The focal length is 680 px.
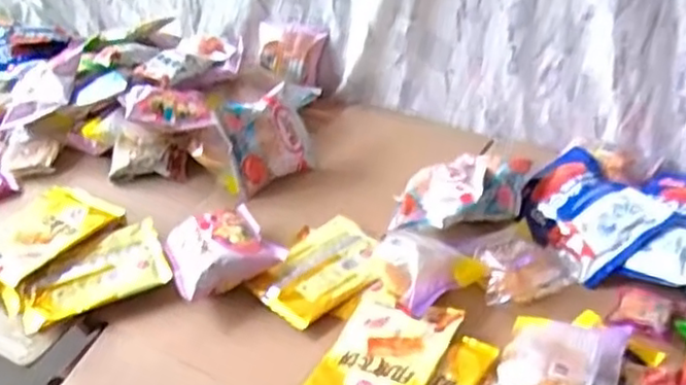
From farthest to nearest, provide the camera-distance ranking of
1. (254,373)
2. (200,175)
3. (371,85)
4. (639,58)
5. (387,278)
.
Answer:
(371,85)
(200,175)
(639,58)
(387,278)
(254,373)

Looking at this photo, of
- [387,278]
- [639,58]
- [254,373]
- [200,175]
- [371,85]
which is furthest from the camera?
[371,85]

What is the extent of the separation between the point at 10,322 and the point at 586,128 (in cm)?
72.1

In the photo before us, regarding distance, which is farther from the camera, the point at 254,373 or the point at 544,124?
the point at 544,124

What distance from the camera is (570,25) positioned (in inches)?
33.26

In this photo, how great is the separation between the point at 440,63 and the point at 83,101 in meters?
0.491

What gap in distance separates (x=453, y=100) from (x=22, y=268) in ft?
1.969

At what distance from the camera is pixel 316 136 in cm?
97.9

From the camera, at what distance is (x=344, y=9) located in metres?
0.983

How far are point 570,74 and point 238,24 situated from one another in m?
0.512

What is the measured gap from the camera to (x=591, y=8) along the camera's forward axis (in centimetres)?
82.1

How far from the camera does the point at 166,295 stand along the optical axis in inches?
27.68

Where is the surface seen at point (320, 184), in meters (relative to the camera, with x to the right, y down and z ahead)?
(-0.030, -0.010, 0.900)

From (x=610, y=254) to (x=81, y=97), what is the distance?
2.259 feet

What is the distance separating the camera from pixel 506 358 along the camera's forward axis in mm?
635

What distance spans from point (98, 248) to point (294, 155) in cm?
26.7

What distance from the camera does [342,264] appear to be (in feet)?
2.427

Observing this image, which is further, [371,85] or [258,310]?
[371,85]

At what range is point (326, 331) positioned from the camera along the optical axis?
0.679 metres

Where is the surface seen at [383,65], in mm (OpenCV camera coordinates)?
(57, -182, 985)

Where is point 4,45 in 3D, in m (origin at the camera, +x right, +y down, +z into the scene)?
(-0.613, -0.266, 1.193)

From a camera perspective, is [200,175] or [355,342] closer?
[355,342]

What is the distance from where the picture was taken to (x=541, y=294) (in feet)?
2.291
